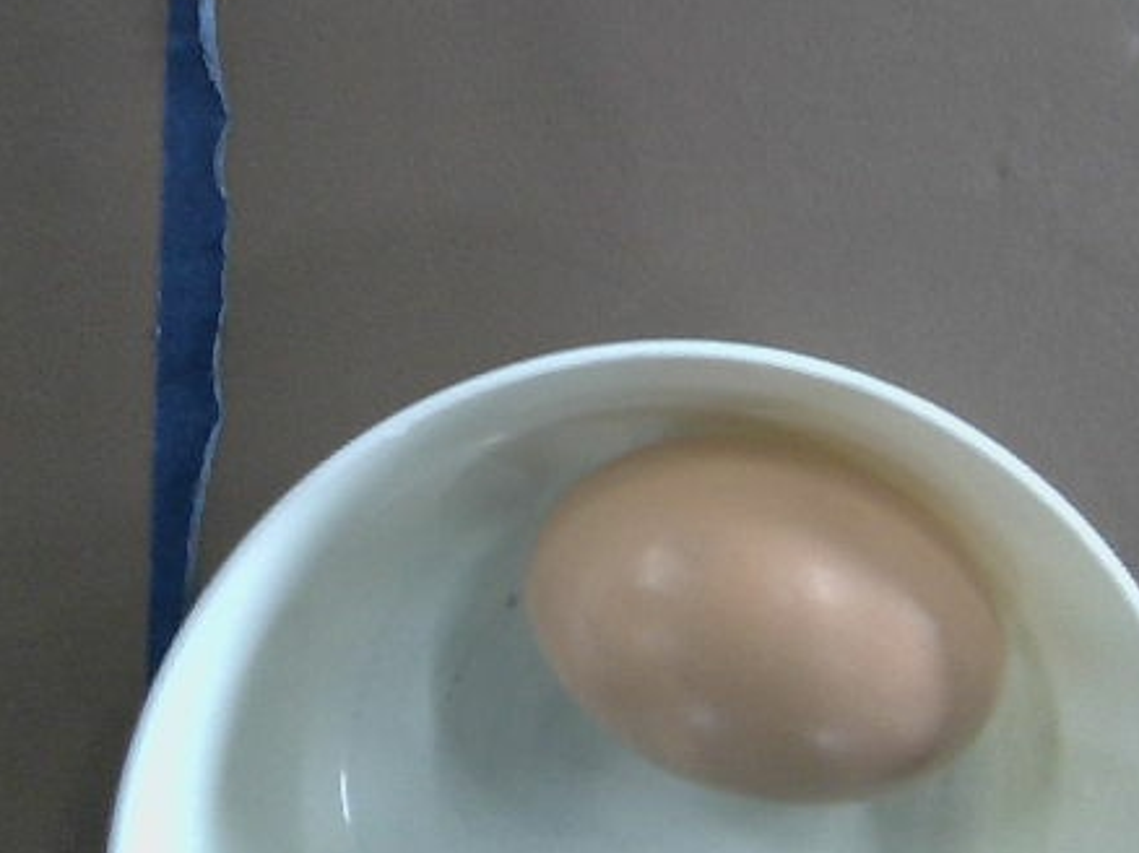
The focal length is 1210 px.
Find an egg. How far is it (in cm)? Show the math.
Position in the image: (763, 615)
Edges: (576, 487), (953, 752)
Span in pixels = sqrt((953 - 576)^2 + (752 - 487)^2) = 461 px
Physical span ≈ 5.9 cm
Distance = focal length * physical span / span in pixels = 1210 * 5.9 / 461 = 15.5 cm
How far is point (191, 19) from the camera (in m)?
0.18
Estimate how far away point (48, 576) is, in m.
0.18
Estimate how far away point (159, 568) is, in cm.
18.0
